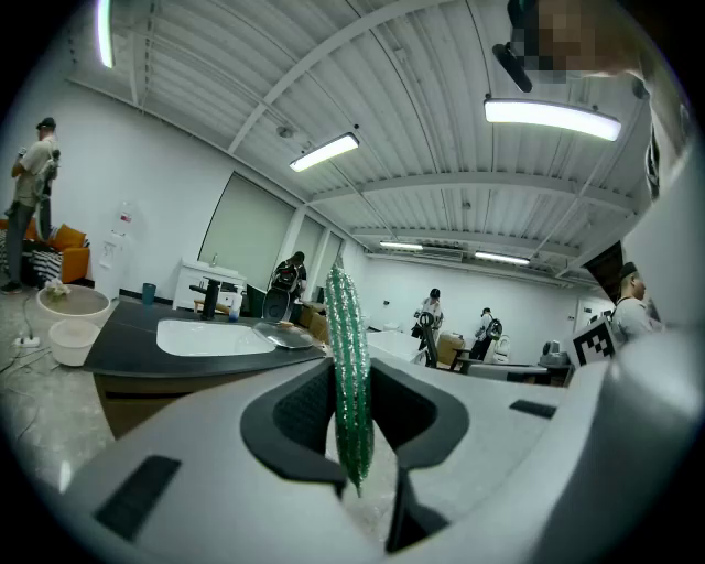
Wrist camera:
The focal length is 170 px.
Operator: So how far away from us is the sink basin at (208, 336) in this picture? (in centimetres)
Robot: The depth is 50.3 cm.
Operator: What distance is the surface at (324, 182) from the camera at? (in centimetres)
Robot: Somewhere near 294.8 cm.
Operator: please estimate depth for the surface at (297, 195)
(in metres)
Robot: I'd say 3.305 m.
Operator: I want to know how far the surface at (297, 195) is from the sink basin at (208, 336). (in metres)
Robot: roughly 3.514 m
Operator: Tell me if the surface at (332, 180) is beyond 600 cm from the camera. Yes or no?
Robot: No.
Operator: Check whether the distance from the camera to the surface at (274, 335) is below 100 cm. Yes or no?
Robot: Yes.
